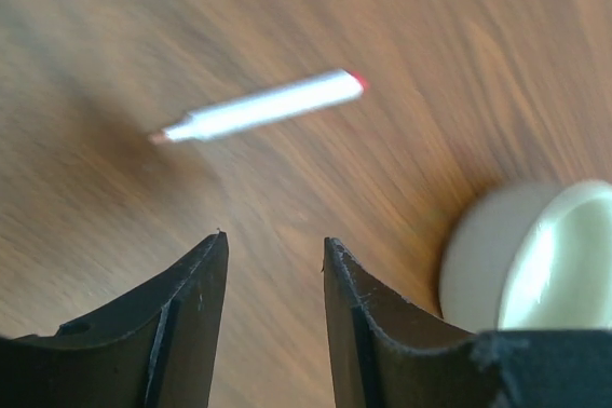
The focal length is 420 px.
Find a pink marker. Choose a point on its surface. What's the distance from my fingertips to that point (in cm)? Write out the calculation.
Where the fingertips would meet: pixel (273, 248), depth ≈ 14.8 cm
Pink marker: pixel (335, 87), depth ≈ 22.0 cm
Ahead = object depth − fingertip depth = 22.0 − 14.8 = 7.2 cm
Right of the fingertips ≈ 2.8 cm
Down from the fingertips ≈ -7.1 cm
Total distance = √(ahead² + right² + down²) = √(7.2² + 2.8² + (-7.1)²) = 10.5 cm
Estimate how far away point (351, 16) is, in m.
0.222
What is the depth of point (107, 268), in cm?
18.9
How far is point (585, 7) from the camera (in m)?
0.313
